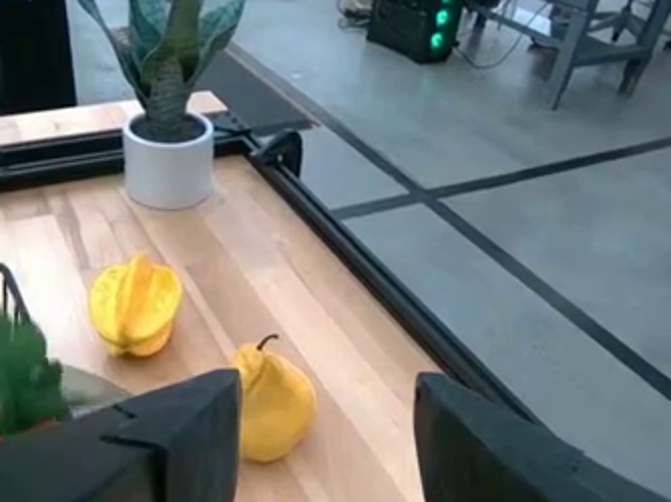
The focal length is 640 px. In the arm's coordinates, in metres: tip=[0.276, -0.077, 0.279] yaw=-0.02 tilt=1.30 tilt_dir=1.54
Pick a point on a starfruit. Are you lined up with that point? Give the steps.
Starfruit: pixel (135, 306)
Going straight down, the gripper lands: below the image
Error right in the image ≈ -0.096 m
Error up in the image ≈ 0.319 m
Image right, in the arm's axes = (cos(yaw), sin(yaw)) = (cos(-0.02), sin(-0.02)) = (1.000, -0.020)
Image up, in the arm's axes = (-sin(yaw), cos(yaw)) = (0.020, 1.000)
Move = error right * image right + error up * image up = -0.096 * (1.000, -0.020) + 0.319 * (0.020, 1.000) = (-0.090, 0.321) m
Target = tip + move = (0.276, -0.077) + (-0.090, 0.321) = (0.186, 0.244) m
Distance to move = sqrt((-0.090)^2 + 0.321^2) = 0.333 m
Lined up (within 0.02 m)? 0.333 >= 0.02, so no
